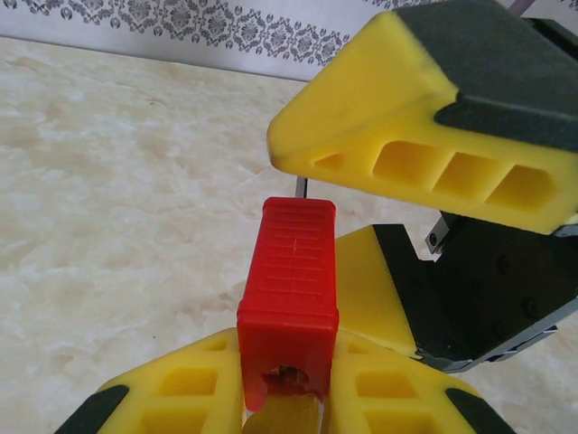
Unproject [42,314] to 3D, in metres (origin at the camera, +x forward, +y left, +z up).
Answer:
(0.261, 0.178, -0.070)

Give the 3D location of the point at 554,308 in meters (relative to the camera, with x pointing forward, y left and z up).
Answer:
(0.100, -0.077, -0.025)

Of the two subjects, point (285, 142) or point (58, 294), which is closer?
point (285, 142)

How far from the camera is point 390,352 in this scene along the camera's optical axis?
77mm

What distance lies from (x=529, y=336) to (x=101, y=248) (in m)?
0.313

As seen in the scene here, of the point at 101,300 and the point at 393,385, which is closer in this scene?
the point at 393,385

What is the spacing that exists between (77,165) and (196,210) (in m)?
0.129

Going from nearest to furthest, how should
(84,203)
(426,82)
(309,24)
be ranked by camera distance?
1. (426,82)
2. (84,203)
3. (309,24)

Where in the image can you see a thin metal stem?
[301,185]

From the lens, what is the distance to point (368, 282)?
0.467ft

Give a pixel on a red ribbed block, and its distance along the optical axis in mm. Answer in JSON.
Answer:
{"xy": [289, 289], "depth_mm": 76}

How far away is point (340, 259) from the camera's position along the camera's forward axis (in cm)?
14.7

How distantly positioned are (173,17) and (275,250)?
0.569m

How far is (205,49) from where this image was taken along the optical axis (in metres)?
0.589

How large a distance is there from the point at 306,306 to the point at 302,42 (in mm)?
685

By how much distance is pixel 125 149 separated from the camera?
405 mm

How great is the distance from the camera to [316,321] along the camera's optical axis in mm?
71

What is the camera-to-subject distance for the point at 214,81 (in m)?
0.584

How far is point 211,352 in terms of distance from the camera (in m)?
0.078
